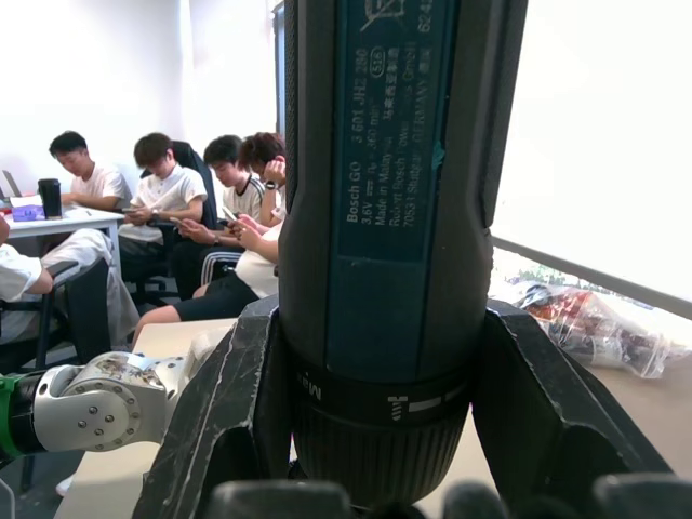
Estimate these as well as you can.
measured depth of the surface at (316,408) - 7.6 cm
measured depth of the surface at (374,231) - 6.3 cm
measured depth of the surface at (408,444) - 7.6 cm
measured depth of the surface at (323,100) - 6.1 cm
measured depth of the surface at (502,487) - 7.1 cm
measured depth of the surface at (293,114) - 6.5 cm
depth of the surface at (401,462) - 7.8 cm
